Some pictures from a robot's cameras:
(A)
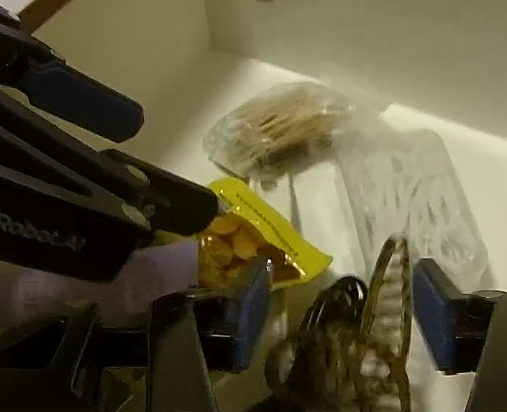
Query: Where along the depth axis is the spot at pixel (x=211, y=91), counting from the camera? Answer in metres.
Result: 0.333
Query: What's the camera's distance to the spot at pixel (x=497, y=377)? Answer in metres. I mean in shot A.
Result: 0.068
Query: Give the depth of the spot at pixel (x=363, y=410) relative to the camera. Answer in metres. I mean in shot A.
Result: 0.187
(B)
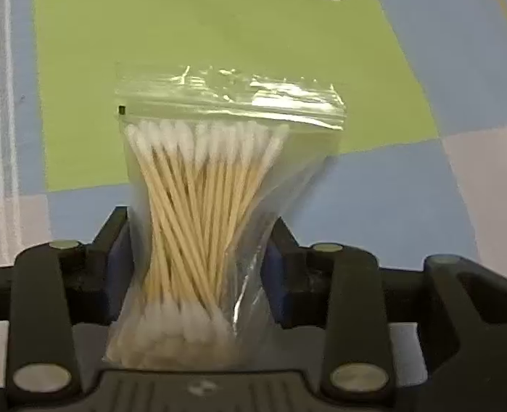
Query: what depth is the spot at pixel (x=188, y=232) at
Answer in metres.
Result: 0.145
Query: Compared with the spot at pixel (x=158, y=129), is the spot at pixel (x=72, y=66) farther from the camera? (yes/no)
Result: Yes.
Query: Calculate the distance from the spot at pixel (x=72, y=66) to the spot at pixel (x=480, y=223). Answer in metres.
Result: 0.165
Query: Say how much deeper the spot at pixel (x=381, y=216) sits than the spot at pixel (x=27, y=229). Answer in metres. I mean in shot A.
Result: 0.144
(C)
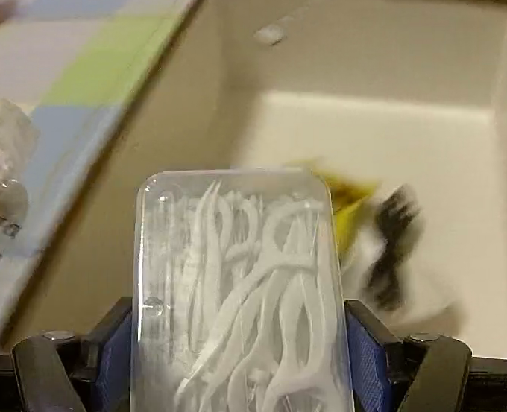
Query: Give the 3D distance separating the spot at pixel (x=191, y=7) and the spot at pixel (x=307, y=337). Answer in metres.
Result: 0.322
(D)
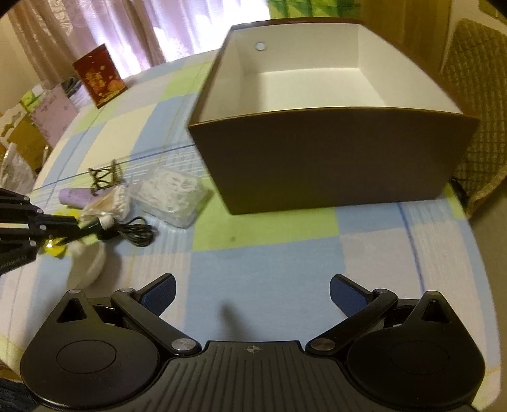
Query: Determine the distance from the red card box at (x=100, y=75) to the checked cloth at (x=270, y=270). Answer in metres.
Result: 0.639
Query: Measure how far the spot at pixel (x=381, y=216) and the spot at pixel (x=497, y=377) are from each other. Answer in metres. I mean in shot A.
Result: 0.183
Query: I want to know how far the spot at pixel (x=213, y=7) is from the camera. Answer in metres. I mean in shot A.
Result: 0.327
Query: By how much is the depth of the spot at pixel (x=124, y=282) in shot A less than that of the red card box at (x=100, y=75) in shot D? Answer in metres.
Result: 0.213
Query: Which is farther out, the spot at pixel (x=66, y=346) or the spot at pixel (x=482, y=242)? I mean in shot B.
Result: spot at pixel (x=482, y=242)
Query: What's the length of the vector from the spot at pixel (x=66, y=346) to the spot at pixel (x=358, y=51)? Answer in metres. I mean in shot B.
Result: 0.174
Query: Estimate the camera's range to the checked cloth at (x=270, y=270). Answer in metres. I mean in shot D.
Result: 0.210
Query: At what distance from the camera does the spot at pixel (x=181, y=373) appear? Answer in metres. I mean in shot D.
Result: 0.046
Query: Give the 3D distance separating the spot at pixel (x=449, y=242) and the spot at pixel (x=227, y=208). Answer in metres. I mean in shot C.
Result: 0.268
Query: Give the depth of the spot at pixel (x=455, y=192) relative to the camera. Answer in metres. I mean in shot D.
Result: 0.208
